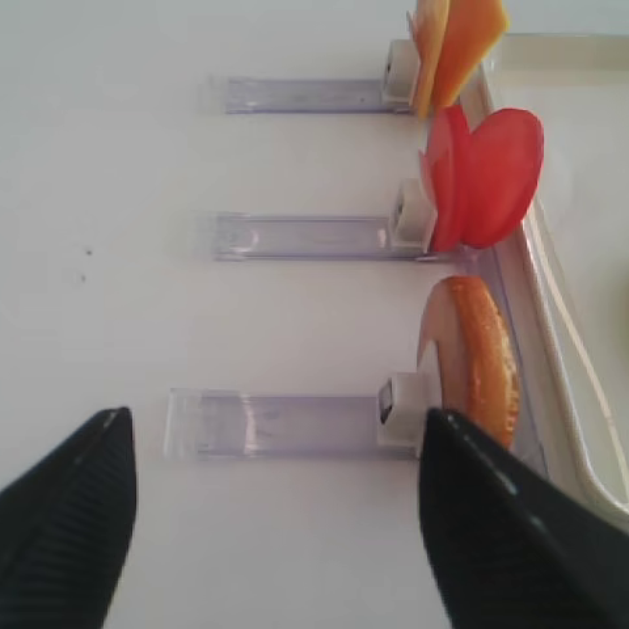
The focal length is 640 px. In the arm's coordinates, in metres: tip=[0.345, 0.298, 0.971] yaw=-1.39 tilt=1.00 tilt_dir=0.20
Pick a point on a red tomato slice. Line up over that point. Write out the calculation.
Red tomato slice: at (509, 143)
Spot straight below the gripper: (290, 613)
Offset right in the picture ~ 0.125 m
Offset up in the picture ~ 0.214 m
Picture right, in the arm's axes = (cos(yaw), sin(yaw)) = (cos(-1.39), sin(-1.39)) = (0.180, -0.984)
Picture up, in the arm's axes = (-sin(yaw), cos(yaw)) = (0.984, 0.180)
Move = offset right * picture right + offset up * picture up = 0.125 * (0.180, -0.984) + 0.214 * (0.984, 0.180) = (0.233, -0.084) m
New position = tip + move = (0.345, 0.298) + (0.233, -0.084) = (0.578, 0.214) m
Distance to move = sqrt(0.233**2 + (-0.084)**2) = 0.248 m
Lined up before the move (within 0.02 m)? 0.248 >= 0.02, so no
